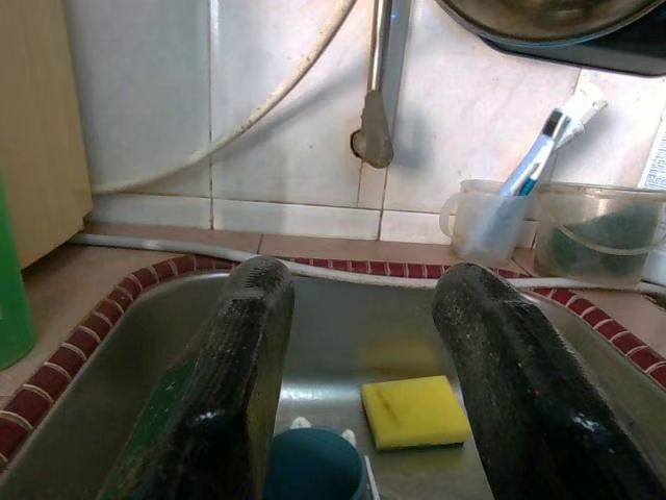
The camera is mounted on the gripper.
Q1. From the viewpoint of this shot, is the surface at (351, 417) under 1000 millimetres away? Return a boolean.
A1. True

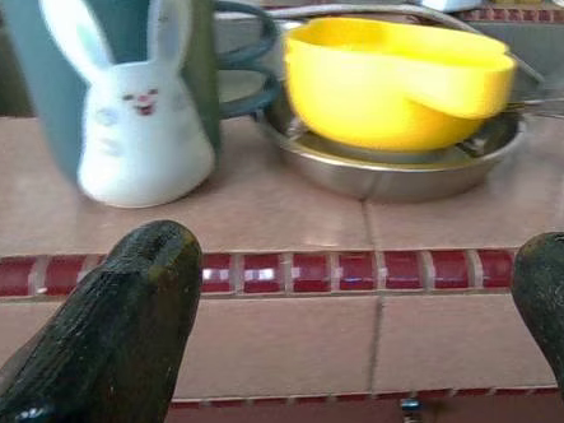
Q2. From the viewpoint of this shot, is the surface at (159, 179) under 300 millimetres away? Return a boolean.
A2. True

